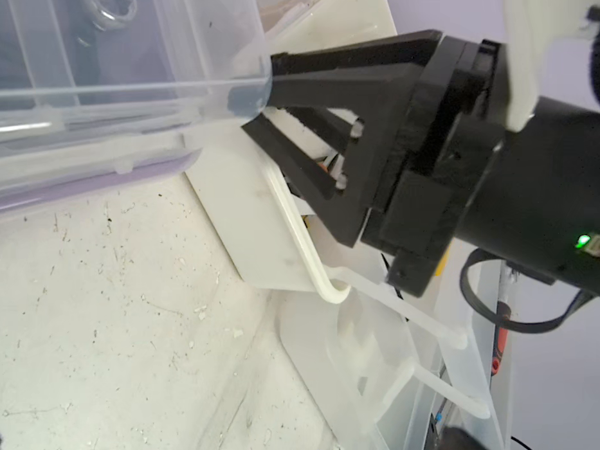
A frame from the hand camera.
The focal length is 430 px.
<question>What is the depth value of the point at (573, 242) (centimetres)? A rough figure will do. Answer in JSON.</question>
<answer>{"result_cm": 17}</answer>
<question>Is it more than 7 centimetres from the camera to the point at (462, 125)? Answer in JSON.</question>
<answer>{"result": true}</answer>
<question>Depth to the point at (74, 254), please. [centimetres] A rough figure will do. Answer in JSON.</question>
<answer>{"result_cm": 21}</answer>
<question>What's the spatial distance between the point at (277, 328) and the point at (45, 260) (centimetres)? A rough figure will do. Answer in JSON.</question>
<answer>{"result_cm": 19}</answer>
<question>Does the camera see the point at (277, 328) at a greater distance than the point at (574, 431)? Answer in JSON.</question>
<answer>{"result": false}</answer>
